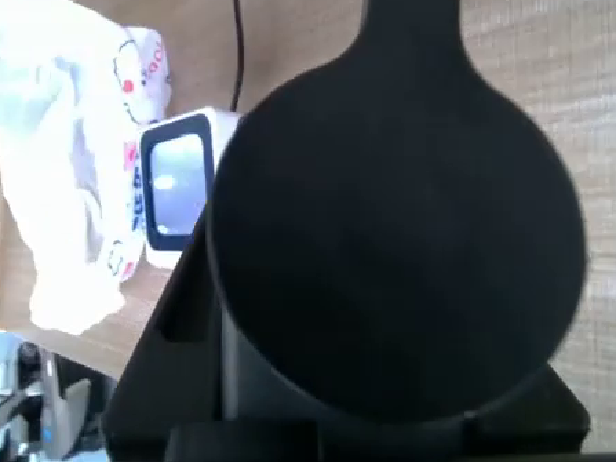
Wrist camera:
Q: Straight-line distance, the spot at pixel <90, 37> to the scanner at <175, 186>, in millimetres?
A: 188 millimetres
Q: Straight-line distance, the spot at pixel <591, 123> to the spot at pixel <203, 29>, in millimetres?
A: 339 millimetres
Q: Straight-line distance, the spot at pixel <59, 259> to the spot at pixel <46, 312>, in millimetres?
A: 65 millimetres
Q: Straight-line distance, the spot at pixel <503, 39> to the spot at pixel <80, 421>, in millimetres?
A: 1848 millimetres
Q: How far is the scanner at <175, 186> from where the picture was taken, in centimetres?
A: 31.8 centimetres
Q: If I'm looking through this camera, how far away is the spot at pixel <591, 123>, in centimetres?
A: 22.0 centimetres
